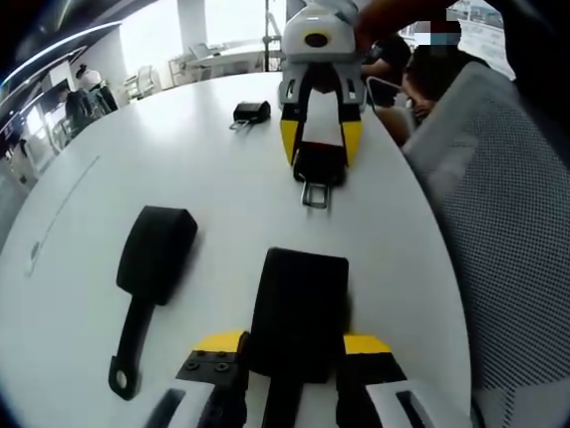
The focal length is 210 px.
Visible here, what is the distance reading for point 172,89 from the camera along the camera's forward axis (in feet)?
1.886

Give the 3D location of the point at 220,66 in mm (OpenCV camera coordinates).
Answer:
(-621, -1445, 1614)

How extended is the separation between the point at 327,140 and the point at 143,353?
29.4 cm

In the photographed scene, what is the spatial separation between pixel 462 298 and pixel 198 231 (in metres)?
0.251

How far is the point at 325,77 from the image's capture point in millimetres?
229

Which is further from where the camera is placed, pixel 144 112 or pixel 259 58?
pixel 259 58

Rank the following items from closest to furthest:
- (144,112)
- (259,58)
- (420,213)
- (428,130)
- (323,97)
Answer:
(420,213)
(428,130)
(323,97)
(144,112)
(259,58)

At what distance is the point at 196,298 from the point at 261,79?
57.1cm

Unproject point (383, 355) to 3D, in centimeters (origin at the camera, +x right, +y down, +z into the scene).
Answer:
(4.1, 5.9, 6.7)

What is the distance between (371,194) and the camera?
19.3 centimetres

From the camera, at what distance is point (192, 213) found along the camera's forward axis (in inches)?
7.23

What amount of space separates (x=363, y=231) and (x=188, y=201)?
0.165m

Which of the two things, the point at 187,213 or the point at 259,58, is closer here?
the point at 187,213

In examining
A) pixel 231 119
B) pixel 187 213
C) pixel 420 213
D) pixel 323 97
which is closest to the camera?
pixel 187 213

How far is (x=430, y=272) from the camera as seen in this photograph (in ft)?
0.448

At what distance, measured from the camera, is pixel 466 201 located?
0.157 meters

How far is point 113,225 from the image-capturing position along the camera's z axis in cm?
17.9

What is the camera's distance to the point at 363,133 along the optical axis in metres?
0.274

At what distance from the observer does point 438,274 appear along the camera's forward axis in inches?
5.30

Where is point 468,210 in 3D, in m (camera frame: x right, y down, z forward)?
(0.185, -0.009, 0.153)

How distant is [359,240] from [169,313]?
0.155 metres

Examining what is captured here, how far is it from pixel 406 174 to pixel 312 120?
6.33 inches
